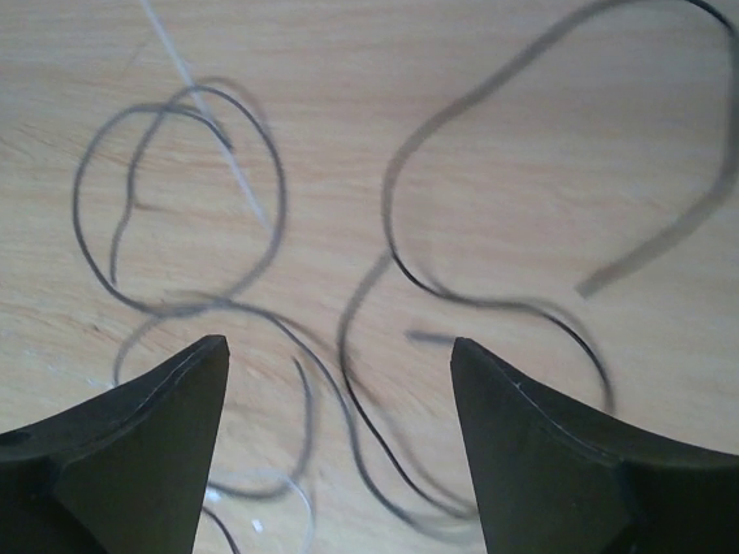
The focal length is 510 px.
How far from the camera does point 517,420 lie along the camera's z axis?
0.315 feet

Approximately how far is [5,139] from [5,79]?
47 millimetres

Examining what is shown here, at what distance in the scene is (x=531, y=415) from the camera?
0.09 meters

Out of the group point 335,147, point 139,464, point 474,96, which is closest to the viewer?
point 139,464

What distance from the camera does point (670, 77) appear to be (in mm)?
261

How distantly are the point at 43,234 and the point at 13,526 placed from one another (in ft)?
1.25

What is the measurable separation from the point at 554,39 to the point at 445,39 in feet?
0.19

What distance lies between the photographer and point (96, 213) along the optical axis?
356mm

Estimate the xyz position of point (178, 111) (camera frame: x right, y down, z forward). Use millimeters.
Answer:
(-127, -110, 336)

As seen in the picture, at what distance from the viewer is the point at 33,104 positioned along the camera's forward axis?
0.38 m

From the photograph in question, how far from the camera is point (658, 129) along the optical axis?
0.858ft

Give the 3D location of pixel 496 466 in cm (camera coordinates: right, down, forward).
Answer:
(2.7, 4.0, 10.8)

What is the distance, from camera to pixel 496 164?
0.28 meters

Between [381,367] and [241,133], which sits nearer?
[381,367]

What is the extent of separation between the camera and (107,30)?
0.36 meters

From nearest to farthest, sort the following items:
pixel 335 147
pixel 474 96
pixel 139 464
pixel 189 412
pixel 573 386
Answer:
pixel 139 464, pixel 189 412, pixel 573 386, pixel 474 96, pixel 335 147

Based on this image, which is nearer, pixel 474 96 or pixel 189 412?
pixel 189 412

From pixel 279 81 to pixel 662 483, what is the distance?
1.040 feet

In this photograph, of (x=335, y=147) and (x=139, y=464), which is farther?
(x=335, y=147)

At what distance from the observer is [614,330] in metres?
0.26

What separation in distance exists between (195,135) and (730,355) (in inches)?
12.98

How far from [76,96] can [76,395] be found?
0.710ft

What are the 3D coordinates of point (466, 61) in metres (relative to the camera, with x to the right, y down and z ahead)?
(0.054, -0.121, 0.289)
